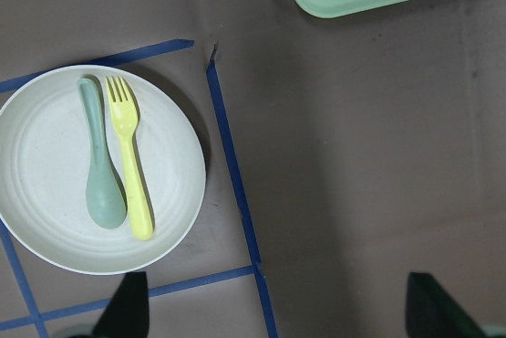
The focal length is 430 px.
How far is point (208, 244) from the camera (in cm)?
44.1
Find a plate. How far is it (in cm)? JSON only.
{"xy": [36, 150], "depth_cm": 40.9}
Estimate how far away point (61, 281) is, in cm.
44.5
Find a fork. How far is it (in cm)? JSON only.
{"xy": [122, 100], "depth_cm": 39.5}
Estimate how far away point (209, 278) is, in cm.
45.0
